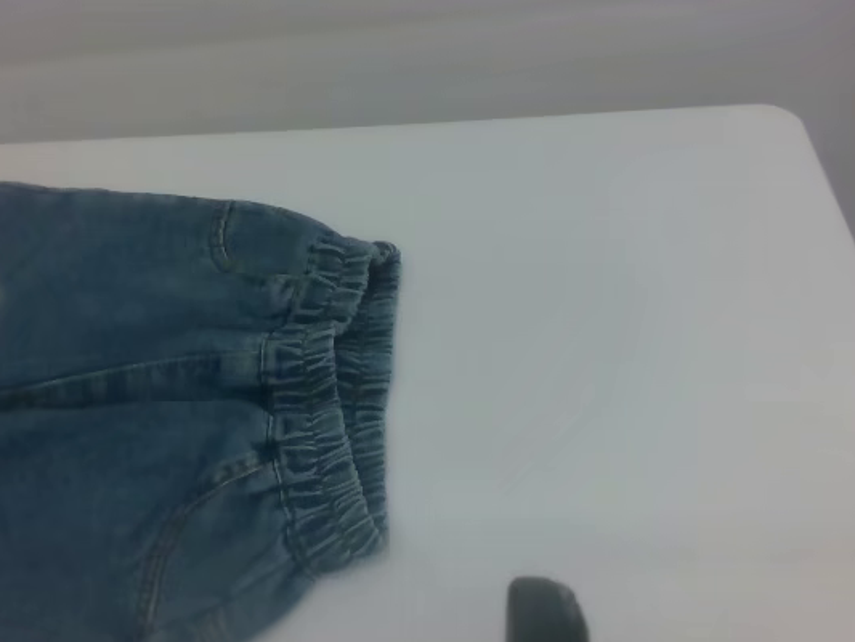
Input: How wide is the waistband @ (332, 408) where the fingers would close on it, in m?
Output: 0.064 m
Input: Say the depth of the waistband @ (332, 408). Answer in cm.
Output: 54.1 cm
